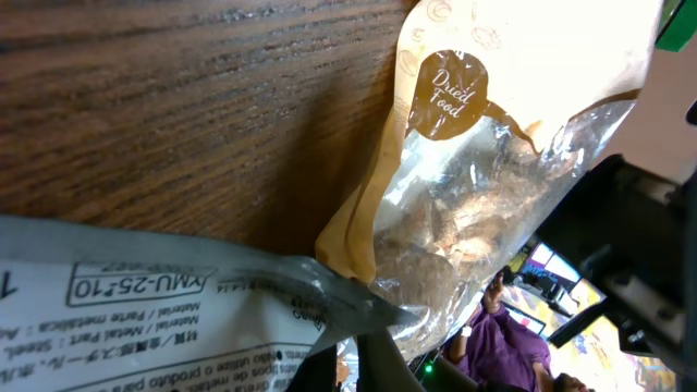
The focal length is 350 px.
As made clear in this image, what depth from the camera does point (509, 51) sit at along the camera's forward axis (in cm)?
11.2

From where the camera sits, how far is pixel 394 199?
0.348 feet

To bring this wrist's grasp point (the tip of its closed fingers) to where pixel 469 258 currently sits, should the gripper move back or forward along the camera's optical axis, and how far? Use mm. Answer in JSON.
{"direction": "forward", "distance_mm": 40}

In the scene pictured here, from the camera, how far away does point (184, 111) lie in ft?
0.156

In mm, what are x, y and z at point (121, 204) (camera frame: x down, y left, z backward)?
(1, 30, -47)

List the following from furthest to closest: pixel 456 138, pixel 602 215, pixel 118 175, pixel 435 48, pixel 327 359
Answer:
pixel 602 215 → pixel 456 138 → pixel 435 48 → pixel 327 359 → pixel 118 175

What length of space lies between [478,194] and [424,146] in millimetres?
40

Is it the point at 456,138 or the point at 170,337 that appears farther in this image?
the point at 456,138

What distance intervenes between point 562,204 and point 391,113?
152mm

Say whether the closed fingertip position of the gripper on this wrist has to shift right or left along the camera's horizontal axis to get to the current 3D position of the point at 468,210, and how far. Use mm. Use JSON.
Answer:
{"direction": "right", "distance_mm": 45}

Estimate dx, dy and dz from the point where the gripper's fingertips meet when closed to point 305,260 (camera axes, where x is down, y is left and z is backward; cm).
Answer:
(-1.7, 1.0, 0.3)

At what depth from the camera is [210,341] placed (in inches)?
2.59

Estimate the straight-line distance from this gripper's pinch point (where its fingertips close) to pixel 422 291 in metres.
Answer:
0.035

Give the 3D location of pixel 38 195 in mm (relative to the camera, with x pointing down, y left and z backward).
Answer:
(0, 34, -38)

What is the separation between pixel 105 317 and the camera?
2.03 inches

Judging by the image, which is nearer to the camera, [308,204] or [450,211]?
[308,204]

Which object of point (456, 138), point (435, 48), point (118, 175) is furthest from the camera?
point (456, 138)

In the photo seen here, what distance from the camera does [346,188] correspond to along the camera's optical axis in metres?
0.097

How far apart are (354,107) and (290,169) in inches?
0.85

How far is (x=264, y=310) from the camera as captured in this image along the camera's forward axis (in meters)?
0.076

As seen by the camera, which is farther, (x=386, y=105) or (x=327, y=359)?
(x=386, y=105)

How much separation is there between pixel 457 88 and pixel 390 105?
0.023 m

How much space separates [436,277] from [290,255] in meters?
0.058

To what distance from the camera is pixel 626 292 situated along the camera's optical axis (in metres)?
0.157

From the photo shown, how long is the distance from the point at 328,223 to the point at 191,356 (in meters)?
0.046

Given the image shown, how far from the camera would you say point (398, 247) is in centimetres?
11.3

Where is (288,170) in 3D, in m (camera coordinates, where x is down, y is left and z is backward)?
(-0.005, 0.012, -0.072)
